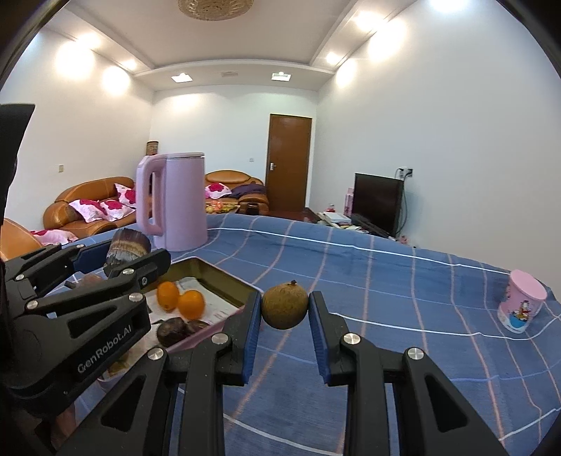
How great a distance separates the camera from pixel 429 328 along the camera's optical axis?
0.235 meters

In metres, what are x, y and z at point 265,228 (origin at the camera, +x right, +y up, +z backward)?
(-0.038, 0.028, -0.477)

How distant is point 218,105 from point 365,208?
11.965 ft

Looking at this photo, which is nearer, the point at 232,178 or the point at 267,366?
the point at 267,366

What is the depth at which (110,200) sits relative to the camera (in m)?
2.156

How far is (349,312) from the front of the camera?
0.281 m

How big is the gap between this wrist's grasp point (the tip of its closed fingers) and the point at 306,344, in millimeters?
123

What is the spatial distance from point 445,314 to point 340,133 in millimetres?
3072

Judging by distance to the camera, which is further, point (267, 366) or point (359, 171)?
point (359, 171)

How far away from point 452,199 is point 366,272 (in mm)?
1157

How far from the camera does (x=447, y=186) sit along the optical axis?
1.046 m

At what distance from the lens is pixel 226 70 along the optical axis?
2.893 meters

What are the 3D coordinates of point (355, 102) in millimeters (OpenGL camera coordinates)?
(926, 1760, -2215)

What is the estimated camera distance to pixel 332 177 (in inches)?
123.81

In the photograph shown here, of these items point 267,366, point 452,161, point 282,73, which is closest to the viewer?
point 267,366

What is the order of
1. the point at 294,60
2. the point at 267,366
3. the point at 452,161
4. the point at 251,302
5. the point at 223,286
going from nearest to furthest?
1. the point at 251,302
2. the point at 267,366
3. the point at 223,286
4. the point at 452,161
5. the point at 294,60

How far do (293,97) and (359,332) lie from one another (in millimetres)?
4701

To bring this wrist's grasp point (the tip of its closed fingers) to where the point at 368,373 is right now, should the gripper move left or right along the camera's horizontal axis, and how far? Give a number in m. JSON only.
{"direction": "right", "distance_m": 0.026}

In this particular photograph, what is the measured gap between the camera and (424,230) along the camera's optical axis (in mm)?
1305

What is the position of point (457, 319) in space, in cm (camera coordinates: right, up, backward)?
(28.0, -12.5, -24.4)

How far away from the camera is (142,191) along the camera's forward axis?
33.9 centimetres

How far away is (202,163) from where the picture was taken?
0.435 m

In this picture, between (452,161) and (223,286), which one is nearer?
(223,286)

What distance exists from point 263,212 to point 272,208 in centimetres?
113.6

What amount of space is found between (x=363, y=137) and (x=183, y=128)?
3.517 metres

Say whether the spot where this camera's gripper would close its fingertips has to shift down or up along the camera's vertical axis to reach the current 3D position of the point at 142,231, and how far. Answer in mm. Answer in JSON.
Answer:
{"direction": "up", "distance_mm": 56}

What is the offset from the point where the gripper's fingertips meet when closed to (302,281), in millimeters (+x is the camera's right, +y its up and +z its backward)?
(33, -30, -231)
